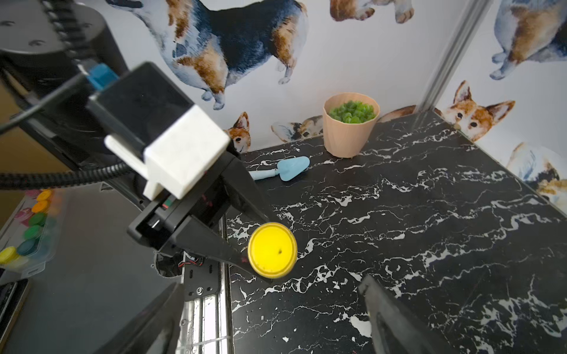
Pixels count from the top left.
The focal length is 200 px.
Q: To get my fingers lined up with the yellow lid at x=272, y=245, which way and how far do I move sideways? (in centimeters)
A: left 0.3 cm
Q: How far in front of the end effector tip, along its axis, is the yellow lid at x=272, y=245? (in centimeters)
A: 3.6 cm
